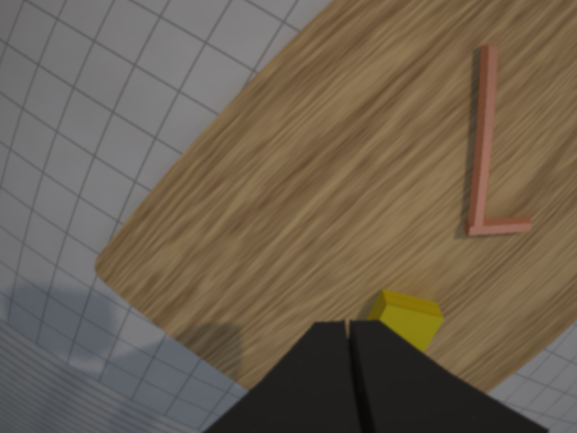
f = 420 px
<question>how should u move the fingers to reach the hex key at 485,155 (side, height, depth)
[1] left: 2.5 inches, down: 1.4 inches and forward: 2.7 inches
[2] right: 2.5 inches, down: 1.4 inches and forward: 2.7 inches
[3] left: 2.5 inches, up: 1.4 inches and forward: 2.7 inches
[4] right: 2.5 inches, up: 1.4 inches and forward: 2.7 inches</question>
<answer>4</answer>
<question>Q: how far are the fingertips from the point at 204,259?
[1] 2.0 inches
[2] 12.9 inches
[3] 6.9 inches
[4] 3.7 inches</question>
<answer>4</answer>
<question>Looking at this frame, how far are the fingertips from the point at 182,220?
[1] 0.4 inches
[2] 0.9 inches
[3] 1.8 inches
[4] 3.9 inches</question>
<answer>4</answer>
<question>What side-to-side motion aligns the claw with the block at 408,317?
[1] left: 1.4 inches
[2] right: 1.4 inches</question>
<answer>2</answer>
